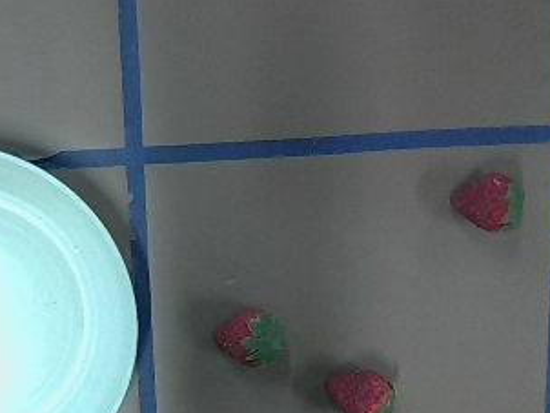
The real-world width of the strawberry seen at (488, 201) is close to 3.5 cm.
